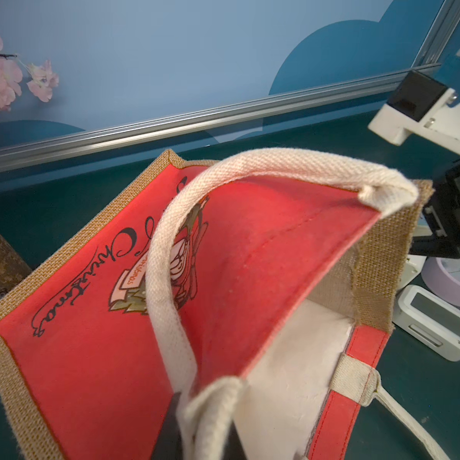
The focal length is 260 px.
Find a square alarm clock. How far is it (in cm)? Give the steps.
Position in the image: (431, 320)
Endpoints: (425, 344), (449, 304)
Size in pixels = sqrt((449 - 425)^2 + (344 - 304)^2) = 47 px
Real size ≈ 5.7 cm
Depth = focal length * real size / size in pixels = 260 * 5.7 / 47 = 31.5 cm
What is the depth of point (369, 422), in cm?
27.9
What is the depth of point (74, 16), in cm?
39.0
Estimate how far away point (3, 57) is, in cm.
33.5
